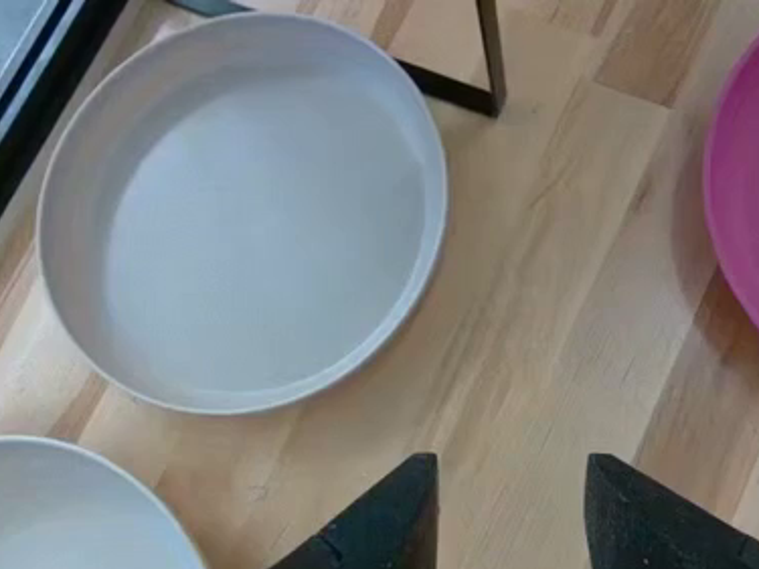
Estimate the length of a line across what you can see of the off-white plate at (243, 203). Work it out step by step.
Physical size ≈ 18.7 cm
Opposite edges: (55, 308), (432, 120)
Size in pixels = √((432 - 55)² + (308 - 120)²) = 421 px
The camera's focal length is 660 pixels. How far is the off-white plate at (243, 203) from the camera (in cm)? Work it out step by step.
Distance = focal length × physical size / size in pixels = 660 × 18.7 / 421 = 29.3 cm
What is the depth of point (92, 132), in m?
0.304
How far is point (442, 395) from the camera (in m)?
0.280
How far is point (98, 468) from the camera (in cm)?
27.8
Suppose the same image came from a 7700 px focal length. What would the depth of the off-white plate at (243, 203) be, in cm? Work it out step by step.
Distance = focal length × physical size / size in pixels = 7700 × 18.7 / 421 = 342.0 cm
